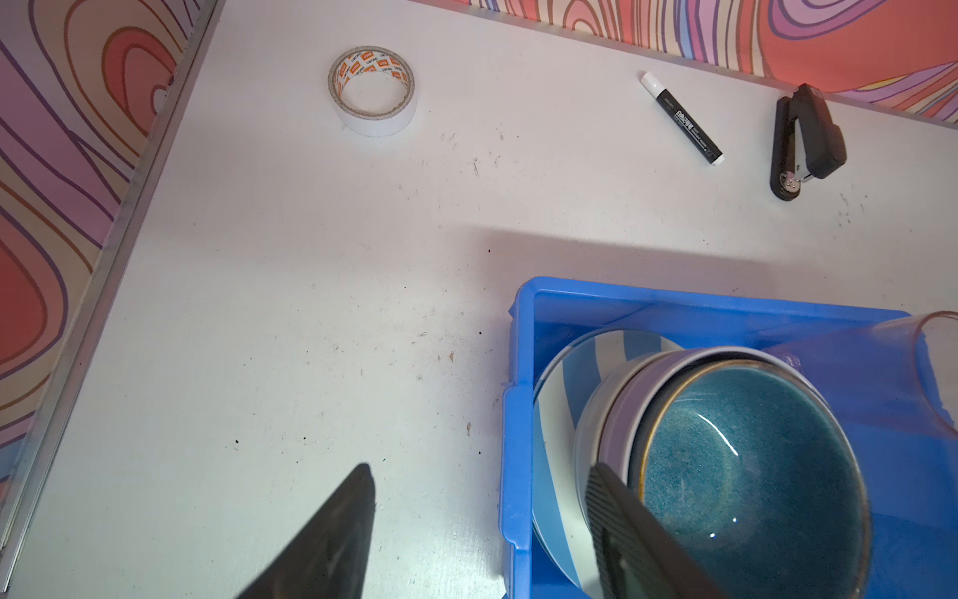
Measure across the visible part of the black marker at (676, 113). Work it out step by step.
True size ≈ 14.5 cm
Opposite edges: (643, 74), (720, 163)
Apparent size = √((720 - 643)² + (163 - 74)²) = 118 px
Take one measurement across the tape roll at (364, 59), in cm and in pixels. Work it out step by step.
True size ≈ 9.7 cm
Opposite edges: (369, 46), (374, 136)
Apparent size = √((374 - 369)² + (136 - 46)²) = 90 px
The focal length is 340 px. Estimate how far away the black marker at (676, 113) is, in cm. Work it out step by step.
Depth = focal length · true size / apparent size = 340 · 14.5 / 118 = 41.8 cm
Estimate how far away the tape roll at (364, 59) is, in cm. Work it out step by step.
Depth = focal length · true size / apparent size = 340 · 9.7 / 90 = 36.6 cm
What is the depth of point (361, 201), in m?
0.351
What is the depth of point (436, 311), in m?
0.335
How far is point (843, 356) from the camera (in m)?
0.314
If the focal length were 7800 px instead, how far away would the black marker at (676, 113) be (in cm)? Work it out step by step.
Depth = focal length · true size / apparent size = 7800 · 14.5 / 118 = 958.5 cm
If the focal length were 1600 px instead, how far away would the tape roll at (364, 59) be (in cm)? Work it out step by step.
Depth = focal length · true size / apparent size = 1600 · 9.7 / 90 = 172.4 cm
